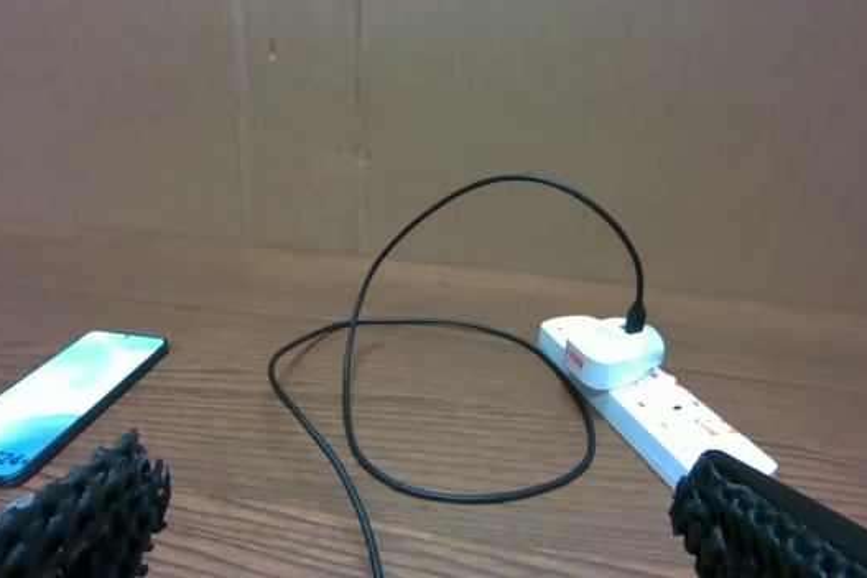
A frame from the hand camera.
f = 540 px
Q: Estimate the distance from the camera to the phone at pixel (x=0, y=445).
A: 33.5 cm
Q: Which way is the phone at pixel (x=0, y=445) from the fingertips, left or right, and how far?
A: Left 27.5 cm
